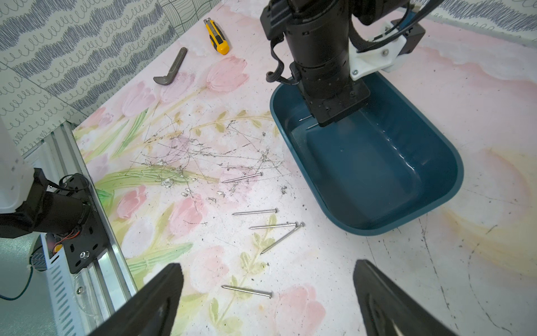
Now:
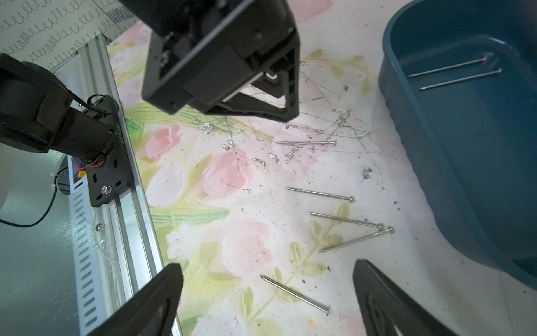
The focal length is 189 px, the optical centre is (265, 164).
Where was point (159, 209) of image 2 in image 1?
[135, 258]
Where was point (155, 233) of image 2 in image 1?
[133, 280]
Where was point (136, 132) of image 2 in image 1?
[107, 199]
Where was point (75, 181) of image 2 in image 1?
[51, 257]
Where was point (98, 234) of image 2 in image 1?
[79, 297]
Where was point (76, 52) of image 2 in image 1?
[42, 140]
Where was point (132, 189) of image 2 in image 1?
[109, 248]
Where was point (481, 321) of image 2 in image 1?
hidden
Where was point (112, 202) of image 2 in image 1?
[91, 265]
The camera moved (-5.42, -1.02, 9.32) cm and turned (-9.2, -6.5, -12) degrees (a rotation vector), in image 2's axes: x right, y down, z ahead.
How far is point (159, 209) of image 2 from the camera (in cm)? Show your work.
Same point in image 1: (135, 258)
Lens distortion: small, but non-square pixels can throw off triangulation
Depth by eye: about 26.8 cm
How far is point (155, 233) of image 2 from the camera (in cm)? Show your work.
Same point in image 1: (133, 280)
Lens distortion: small, but non-square pixels can throw off triangulation
Depth by eye: about 25.8 cm
